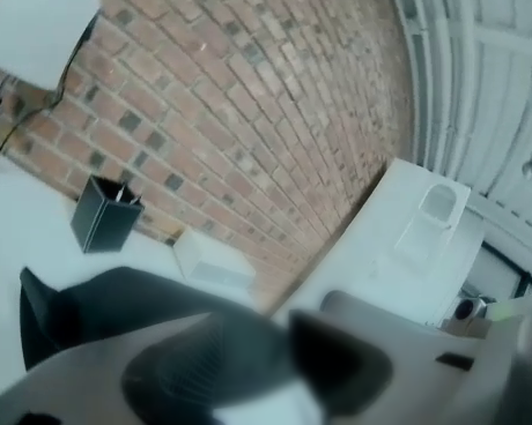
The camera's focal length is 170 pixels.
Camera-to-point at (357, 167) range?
95.6 cm

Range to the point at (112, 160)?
32.5 cm

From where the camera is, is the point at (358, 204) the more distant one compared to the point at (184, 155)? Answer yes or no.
Yes

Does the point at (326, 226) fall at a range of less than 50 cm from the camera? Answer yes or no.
No

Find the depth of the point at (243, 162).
54.2 cm

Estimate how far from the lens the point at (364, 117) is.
80.3 cm

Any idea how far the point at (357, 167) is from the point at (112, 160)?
109.7 cm

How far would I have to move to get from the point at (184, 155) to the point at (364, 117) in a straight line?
89.0 cm

